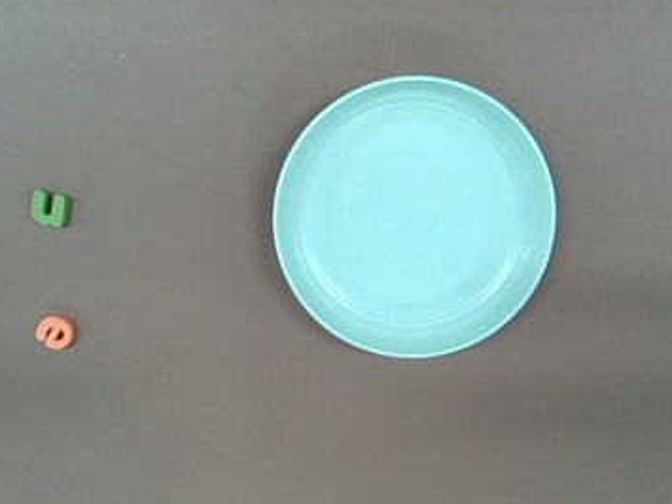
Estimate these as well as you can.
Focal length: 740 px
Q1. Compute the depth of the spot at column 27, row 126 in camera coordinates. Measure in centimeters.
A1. 53.4 cm

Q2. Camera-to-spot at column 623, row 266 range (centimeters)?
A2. 54.1 cm

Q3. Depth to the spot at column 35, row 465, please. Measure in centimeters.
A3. 58.5 cm

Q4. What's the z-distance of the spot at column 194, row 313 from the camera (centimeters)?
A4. 55.7 cm

